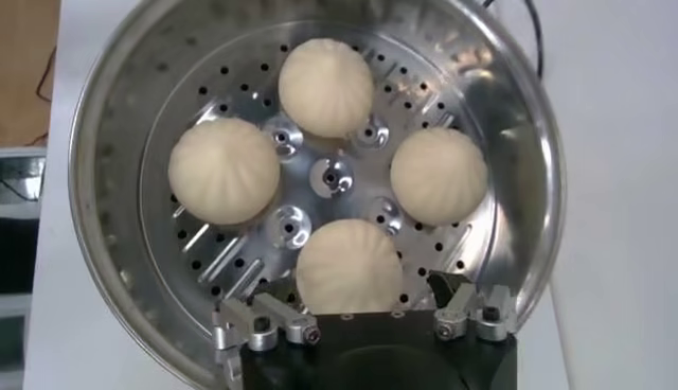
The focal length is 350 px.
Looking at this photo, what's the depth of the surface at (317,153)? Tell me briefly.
Roughly 11.3in.
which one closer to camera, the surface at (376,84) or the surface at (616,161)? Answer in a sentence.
The surface at (376,84) sits closer.
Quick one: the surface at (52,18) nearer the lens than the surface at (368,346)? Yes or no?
no
